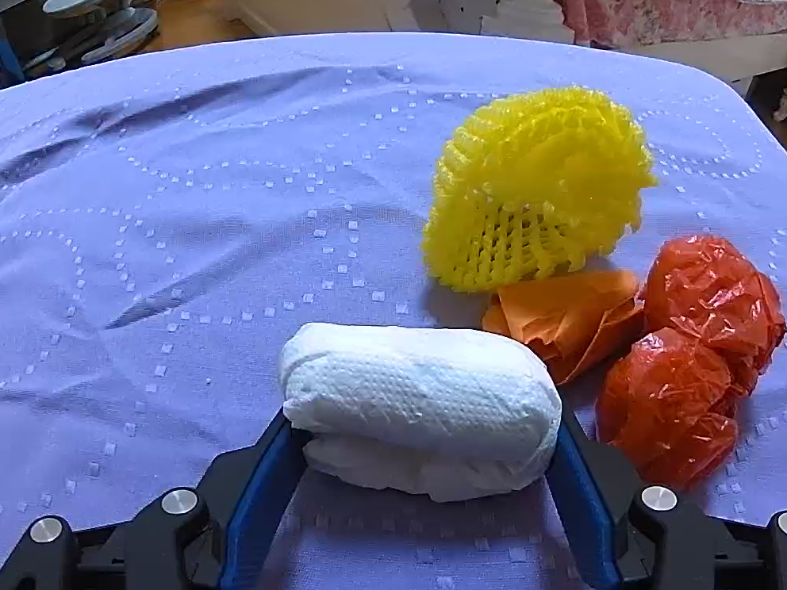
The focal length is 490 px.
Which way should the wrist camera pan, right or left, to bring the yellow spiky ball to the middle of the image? right
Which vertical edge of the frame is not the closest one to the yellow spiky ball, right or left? left
